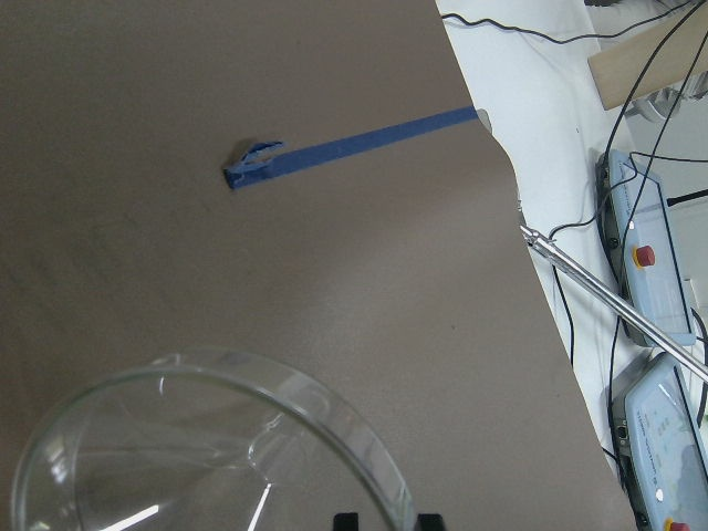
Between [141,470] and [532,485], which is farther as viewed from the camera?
[532,485]

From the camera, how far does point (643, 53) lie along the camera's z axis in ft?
2.677

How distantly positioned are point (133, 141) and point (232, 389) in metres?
0.104

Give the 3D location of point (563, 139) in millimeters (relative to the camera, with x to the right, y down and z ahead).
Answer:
(297, -183, 731)

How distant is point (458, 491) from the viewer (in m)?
0.281

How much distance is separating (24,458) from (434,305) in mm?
208

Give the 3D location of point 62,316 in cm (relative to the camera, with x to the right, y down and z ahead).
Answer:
(-9.6, 1.6, 17.0)

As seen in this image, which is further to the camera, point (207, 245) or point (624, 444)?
point (624, 444)

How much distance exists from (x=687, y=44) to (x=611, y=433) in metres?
0.587

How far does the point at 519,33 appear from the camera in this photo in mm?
706

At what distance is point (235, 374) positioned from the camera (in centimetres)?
20.3

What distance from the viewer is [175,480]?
0.606 feet

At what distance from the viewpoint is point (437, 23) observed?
14.38 inches

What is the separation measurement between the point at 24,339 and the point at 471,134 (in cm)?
30.1

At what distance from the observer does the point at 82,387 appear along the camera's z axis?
0.169 m

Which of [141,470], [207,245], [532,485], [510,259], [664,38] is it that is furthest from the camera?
[664,38]

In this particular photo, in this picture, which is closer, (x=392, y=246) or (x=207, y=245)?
(x=207, y=245)

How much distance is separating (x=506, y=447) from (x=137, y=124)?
0.272m

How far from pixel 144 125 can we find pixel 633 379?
72.9 centimetres

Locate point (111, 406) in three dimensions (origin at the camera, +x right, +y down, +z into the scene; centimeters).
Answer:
(-8.4, 4.7, 17.6)

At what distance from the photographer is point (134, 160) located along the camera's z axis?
19.7 cm

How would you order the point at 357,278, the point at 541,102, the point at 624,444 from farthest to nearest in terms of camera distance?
the point at 541,102, the point at 624,444, the point at 357,278

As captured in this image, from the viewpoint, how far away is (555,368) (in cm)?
37.7
